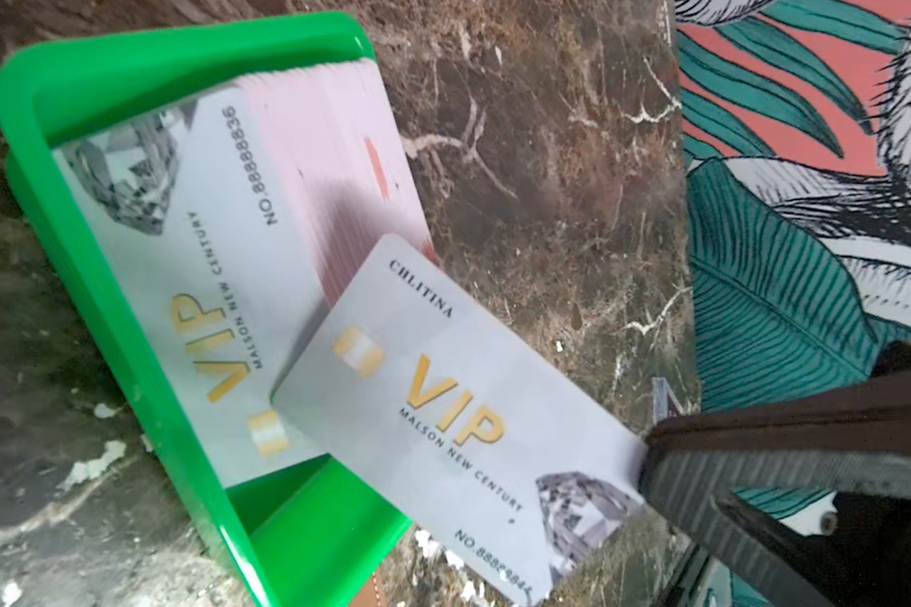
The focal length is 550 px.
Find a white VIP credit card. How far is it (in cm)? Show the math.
Location: (430, 399)
Opposite edges: (327, 317), (607, 536)
Span in pixels = sqrt((607 - 327)^2 + (536 - 317)^2) = 355 px
Physical span ≈ 8.1 cm
Depth = focal length * physical span / span in pixels = 550 * 8.1 / 355 = 12.5 cm
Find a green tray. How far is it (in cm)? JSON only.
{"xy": [305, 525], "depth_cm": 16.7}
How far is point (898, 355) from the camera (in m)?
0.156
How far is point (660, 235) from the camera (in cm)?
49.5
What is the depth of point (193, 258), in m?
0.128
